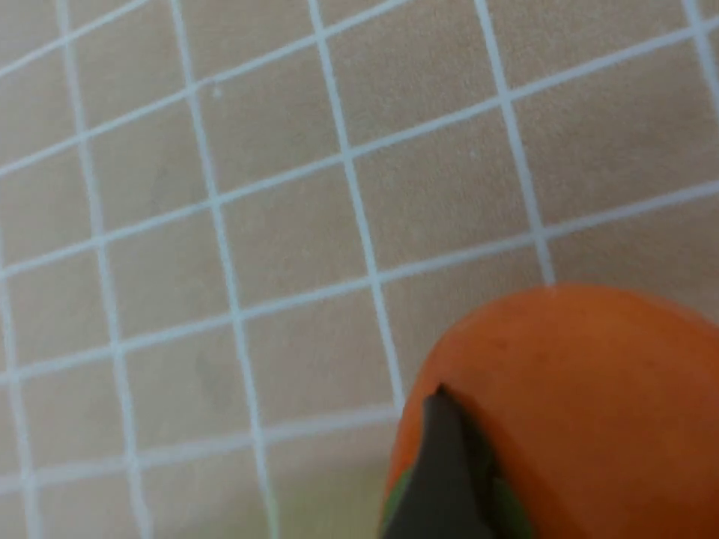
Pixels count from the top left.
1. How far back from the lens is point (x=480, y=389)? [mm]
103 millimetres
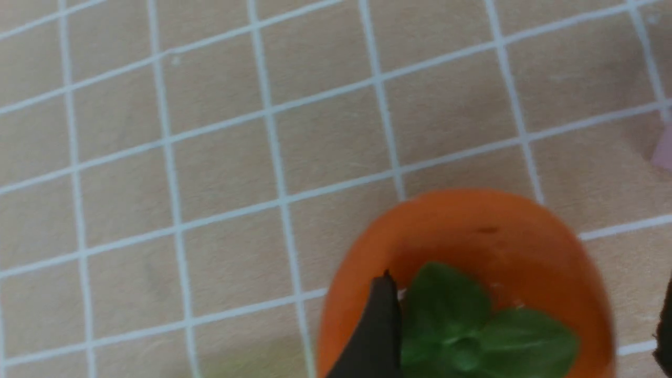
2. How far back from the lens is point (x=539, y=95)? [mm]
190 millimetres
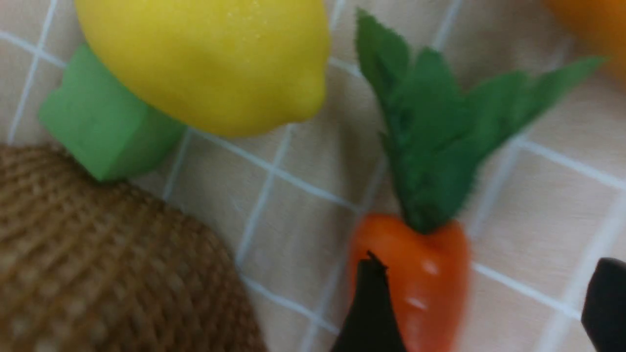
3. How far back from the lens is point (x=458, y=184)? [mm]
144 millimetres
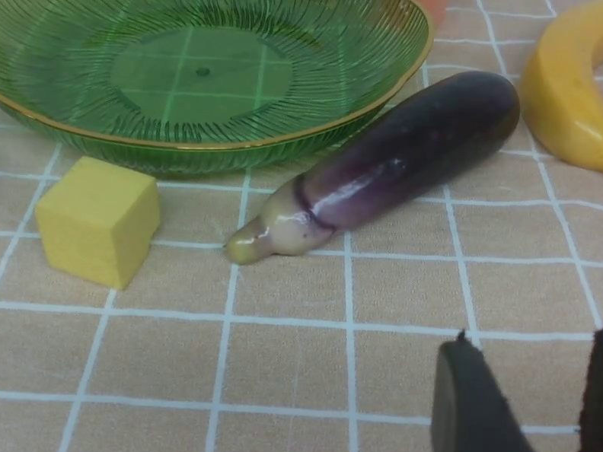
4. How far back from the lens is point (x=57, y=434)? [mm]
231 millimetres
